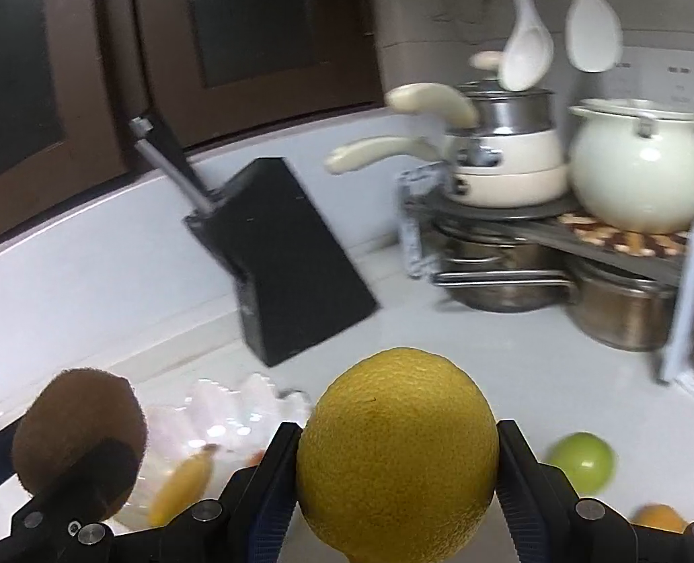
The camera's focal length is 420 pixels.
Q: Next: the yellow lemon @ (395, 467) or the point at (557, 211), which is closer to the camera? Answer in a sentence.
A: In the depth comparison of the yellow lemon @ (395, 467) and the point at (557, 211), the closer one is the yellow lemon @ (395, 467).
Q: If you stretched a string from the banana @ (185, 484) straight to the shell-shaped dish @ (228, 406), how long would it be (millimetres)? Answer in a sentence.
A: The distance separating the banana @ (185, 484) and the shell-shaped dish @ (228, 406) is roughly 89 mm.
Q: Depth-wise, which is further back, the banana @ (185, 484) or the green apple @ (582, 461)? Answer in a sentence.
A: Comparing the banana @ (185, 484) with the green apple @ (582, 461), the object at greater depth is the banana.
Q: Find the distance between the point at (608, 258) and the camera. Answer in millimetres. Answer in a sentence.
A: The photo places the point at (608, 258) at a depth of 324 mm.
